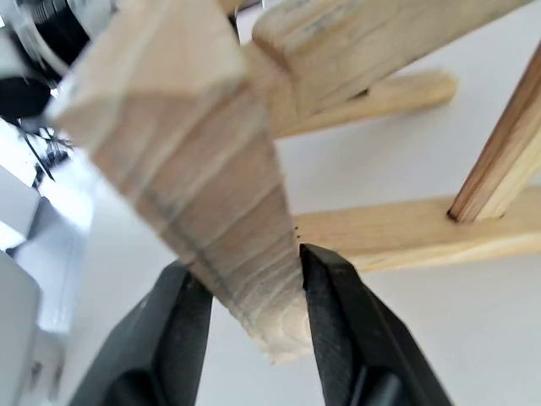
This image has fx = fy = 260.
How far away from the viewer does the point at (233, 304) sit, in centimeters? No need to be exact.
8 cm
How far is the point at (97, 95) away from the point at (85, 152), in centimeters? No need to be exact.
1 cm
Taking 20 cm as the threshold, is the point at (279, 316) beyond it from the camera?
No
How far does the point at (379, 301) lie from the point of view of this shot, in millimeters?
66 mm
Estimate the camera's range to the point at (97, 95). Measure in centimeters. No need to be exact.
5 cm
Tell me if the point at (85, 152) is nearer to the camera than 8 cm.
Yes
